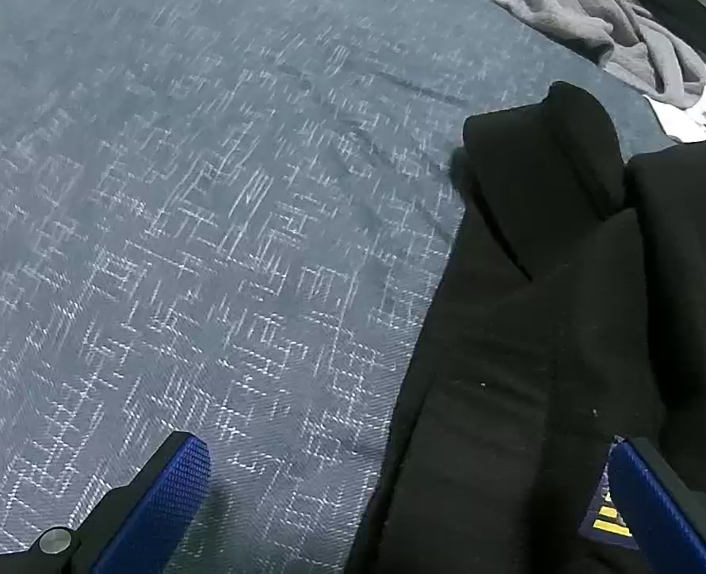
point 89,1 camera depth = 29 cm
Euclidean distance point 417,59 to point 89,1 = 26 cm
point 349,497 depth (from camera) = 17 cm
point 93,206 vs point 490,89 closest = point 93,206
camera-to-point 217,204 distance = 21 cm
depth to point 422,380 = 19 cm
